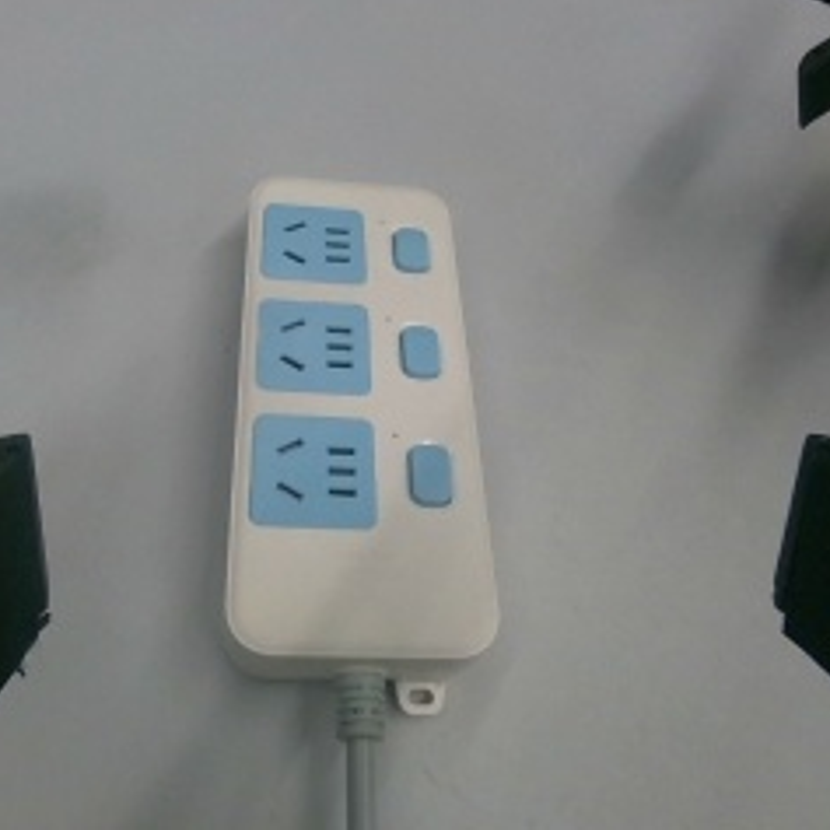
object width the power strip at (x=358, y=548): 70 mm
